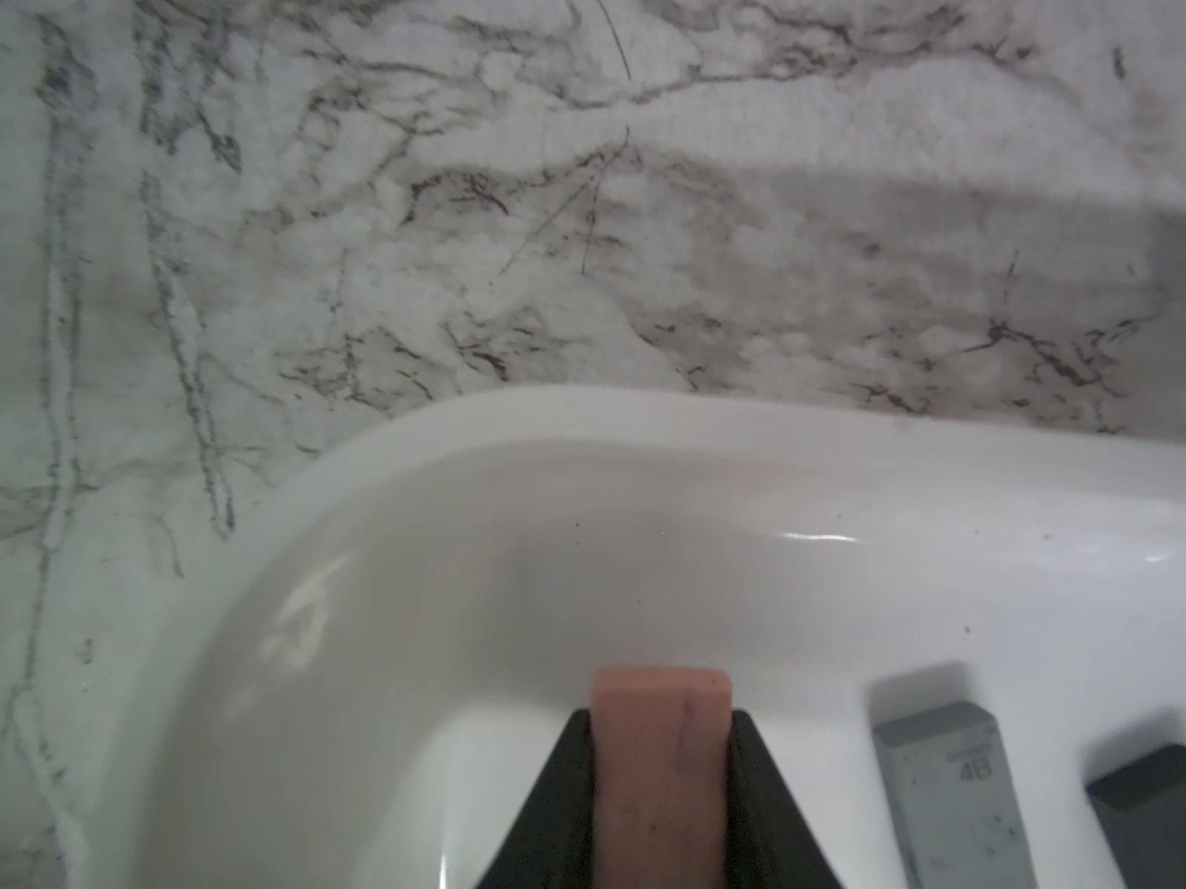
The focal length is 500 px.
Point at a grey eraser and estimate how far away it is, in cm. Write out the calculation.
Pixel: (948, 793)
Edge pixels: (892, 820), (1014, 790)
Apparent size = sqrt((1014 - 892)^2 + (820 - 790)^2) = 126 px
Real size ≈ 2.5 cm
Depth = focal length * real size / apparent size = 500 * 2.5 / 126 = 9.9 cm
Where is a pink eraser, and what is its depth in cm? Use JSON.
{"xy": [662, 777], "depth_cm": 7.7}
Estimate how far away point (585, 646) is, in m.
0.107
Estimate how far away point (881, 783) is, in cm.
10.8
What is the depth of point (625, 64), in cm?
11.5
